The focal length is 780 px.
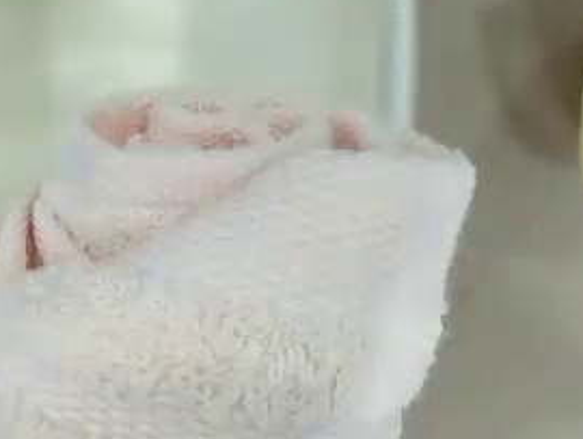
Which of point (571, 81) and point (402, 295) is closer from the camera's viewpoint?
point (402, 295)

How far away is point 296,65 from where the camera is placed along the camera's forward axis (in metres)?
0.31

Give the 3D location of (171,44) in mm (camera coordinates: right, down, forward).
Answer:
(-47, -70, 306)

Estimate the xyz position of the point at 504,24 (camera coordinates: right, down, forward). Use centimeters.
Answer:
(8.7, -7.9, 30.5)

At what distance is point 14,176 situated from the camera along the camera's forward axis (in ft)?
1.08

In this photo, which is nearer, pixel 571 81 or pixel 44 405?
pixel 44 405

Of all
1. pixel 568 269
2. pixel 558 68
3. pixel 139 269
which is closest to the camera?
pixel 139 269

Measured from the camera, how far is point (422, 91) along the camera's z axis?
1.041ft

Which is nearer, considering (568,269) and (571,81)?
(571,81)

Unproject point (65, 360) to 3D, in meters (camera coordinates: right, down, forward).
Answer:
(-0.025, 0.016, 0.084)

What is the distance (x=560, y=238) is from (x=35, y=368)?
0.30m

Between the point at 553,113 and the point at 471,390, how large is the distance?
0.460 feet

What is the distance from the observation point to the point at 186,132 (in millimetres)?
97

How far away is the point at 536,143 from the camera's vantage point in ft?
1.06

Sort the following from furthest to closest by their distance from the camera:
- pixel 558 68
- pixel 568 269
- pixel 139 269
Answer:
pixel 568 269 > pixel 558 68 > pixel 139 269

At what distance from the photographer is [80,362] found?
0.09 m

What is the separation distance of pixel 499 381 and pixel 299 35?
0.630 ft

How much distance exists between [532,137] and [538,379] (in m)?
0.12

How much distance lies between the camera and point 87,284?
0.277 feet

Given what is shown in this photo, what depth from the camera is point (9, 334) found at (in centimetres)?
8.5

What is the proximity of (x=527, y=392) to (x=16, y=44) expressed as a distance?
0.29m

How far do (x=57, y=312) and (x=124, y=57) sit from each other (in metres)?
0.24

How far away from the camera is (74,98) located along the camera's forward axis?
31.5 centimetres
